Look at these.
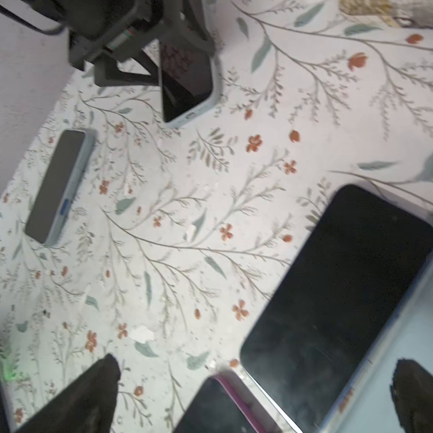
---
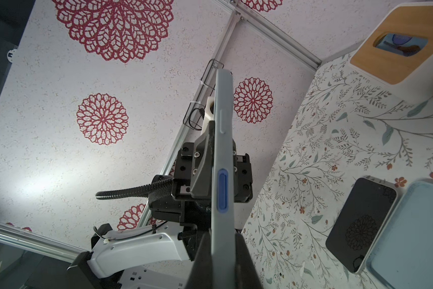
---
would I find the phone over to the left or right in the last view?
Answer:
right
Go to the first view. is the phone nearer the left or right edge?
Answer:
right
